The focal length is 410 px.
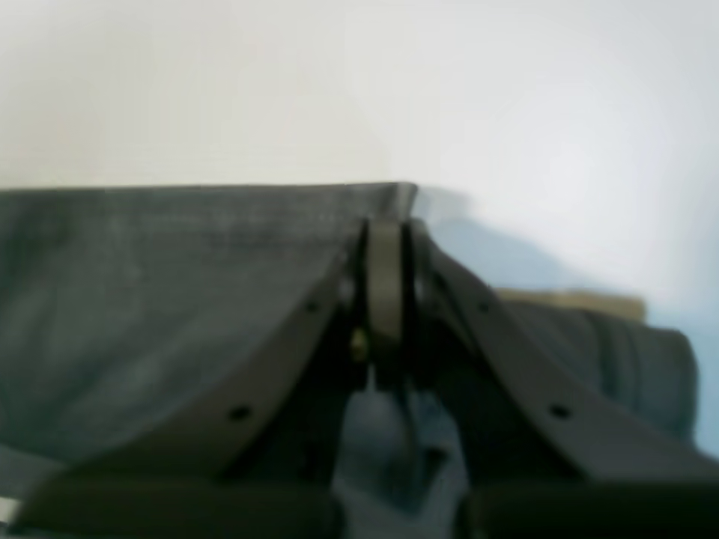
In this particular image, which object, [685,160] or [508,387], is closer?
[508,387]

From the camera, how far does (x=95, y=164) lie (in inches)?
5.10

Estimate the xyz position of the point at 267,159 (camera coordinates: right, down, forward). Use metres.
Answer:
(-0.028, -0.033, 0.128)

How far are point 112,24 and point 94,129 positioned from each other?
3.0cm

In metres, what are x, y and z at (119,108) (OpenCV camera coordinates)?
(-0.067, -0.045, 0.122)

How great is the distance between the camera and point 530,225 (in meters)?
0.142

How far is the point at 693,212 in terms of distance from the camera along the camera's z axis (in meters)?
0.141

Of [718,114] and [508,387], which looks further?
[718,114]

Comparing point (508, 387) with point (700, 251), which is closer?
point (508, 387)

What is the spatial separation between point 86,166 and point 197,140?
0.035 metres

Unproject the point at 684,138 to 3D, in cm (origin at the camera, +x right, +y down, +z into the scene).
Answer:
(10.7, -4.3, 12.5)

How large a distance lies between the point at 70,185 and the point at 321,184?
0.242ft

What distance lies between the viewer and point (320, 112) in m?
0.121

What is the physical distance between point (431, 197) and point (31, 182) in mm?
121

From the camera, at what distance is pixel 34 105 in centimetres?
12.1

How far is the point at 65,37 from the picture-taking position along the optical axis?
0.112m

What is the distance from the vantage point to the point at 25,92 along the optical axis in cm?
11.9

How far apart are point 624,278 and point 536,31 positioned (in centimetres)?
10.1

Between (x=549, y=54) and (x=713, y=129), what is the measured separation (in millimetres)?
65

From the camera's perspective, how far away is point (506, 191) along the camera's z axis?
5.29 inches

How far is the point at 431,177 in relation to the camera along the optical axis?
5.19 inches
